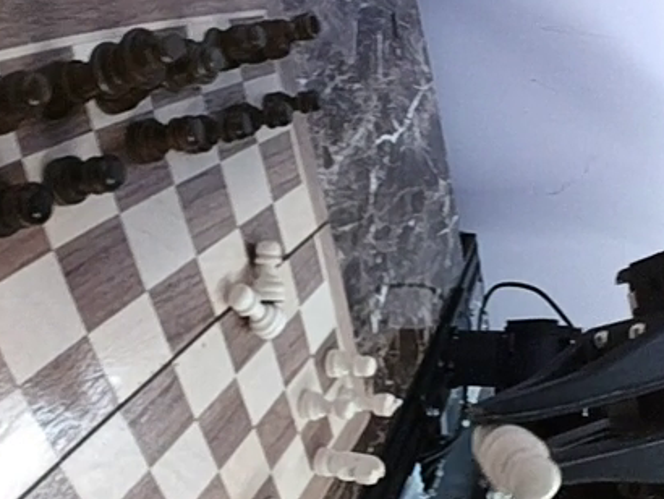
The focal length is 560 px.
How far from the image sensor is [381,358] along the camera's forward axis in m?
0.448

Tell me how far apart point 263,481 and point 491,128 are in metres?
0.553

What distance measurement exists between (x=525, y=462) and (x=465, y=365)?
0.476 metres

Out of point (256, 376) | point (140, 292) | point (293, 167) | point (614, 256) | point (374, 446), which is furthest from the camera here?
point (614, 256)

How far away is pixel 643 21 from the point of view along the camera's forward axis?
0.537 m

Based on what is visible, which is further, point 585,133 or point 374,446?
point 585,133

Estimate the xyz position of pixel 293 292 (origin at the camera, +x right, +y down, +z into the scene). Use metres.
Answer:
(-0.019, 0.022, 0.281)

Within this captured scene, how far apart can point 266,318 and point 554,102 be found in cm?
53.4

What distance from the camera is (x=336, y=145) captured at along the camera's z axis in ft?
1.262

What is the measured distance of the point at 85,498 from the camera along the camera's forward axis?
159 millimetres

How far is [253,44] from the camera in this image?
0.183 meters

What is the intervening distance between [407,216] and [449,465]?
31.9 centimetres

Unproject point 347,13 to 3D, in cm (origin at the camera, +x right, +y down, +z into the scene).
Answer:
(1.1, -18.3, 40.7)

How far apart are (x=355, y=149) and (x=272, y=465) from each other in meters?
0.242

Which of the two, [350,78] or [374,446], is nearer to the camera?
[350,78]

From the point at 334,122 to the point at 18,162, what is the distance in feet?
0.864

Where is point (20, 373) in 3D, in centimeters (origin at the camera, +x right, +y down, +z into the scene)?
(-9.1, 3.6, 14.3)

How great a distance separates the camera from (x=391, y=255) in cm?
47.2

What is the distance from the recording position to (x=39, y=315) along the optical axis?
5.93 inches

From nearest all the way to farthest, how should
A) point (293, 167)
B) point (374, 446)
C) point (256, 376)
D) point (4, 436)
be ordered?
point (4, 436) < point (256, 376) < point (293, 167) < point (374, 446)

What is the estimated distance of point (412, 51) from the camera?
0.540m

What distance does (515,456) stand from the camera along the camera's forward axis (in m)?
0.118

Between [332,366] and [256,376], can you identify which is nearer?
[256,376]
